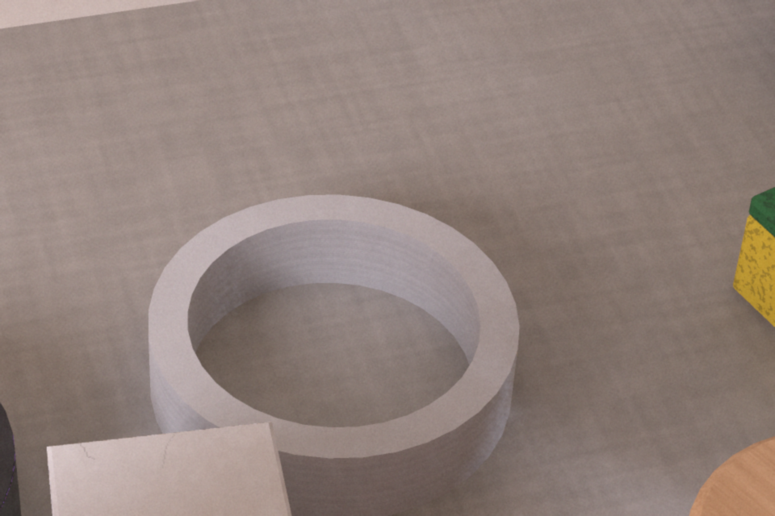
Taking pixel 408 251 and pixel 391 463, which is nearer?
pixel 391 463

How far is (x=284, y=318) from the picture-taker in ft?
2.018

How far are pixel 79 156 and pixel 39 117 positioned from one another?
0.022 metres

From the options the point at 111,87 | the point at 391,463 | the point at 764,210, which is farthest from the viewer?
the point at 111,87

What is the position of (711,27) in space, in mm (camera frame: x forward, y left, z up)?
(720, -104, 74)

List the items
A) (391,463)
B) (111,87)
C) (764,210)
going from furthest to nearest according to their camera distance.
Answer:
(111,87)
(764,210)
(391,463)

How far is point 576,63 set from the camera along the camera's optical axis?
70.3 centimetres

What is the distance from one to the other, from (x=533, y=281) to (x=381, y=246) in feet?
0.154

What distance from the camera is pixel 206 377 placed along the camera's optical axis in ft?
1.853

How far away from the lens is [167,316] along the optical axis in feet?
1.903

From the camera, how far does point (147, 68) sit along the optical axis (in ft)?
2.266

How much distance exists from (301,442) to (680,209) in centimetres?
16.1

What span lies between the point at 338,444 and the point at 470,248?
0.080 meters

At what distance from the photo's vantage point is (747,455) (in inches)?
16.06

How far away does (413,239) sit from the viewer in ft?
1.989

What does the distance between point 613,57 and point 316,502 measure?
0.212 metres

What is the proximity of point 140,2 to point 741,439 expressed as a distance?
0.249 m

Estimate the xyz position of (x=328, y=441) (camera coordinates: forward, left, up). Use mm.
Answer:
(551, 15, -45)

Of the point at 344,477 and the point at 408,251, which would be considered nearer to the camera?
the point at 344,477

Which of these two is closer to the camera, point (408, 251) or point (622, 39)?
point (408, 251)

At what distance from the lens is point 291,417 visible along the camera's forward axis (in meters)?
0.589

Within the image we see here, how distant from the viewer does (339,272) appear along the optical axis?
623 millimetres

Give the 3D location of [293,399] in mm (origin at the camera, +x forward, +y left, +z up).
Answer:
(594, 25, -37)
